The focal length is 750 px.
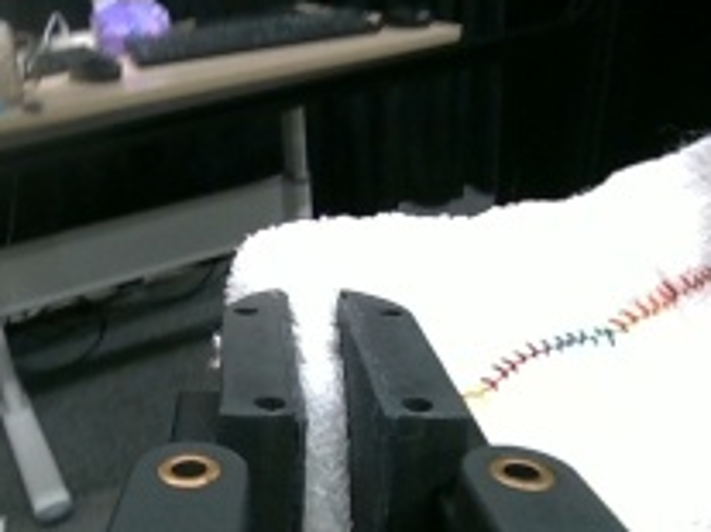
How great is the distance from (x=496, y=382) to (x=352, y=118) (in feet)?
7.06

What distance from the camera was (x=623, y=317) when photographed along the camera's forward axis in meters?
0.13

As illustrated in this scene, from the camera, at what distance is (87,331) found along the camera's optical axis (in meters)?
1.88

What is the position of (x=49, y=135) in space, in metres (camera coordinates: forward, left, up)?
(0.893, 0.381, 0.164)

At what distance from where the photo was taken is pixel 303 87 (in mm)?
1103

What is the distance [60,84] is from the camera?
1.13 m

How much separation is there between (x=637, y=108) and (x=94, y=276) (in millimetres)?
1106

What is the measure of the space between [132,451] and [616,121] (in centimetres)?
109.1

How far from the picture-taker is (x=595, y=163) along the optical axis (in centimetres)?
138.7

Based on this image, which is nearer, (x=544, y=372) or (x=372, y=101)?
(x=544, y=372)

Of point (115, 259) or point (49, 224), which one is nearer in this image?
point (115, 259)

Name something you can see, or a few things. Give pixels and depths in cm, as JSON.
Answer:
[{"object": "cloth", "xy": [606, 399], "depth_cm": 11.6}]

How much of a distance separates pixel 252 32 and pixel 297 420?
1.37 meters

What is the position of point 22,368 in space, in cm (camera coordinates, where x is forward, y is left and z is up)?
(171.9, 81.7, -25.1)

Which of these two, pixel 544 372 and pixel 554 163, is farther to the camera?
pixel 554 163

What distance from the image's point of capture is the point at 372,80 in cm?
117.4

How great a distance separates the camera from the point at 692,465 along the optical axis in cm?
11.3

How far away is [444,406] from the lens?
0.08m
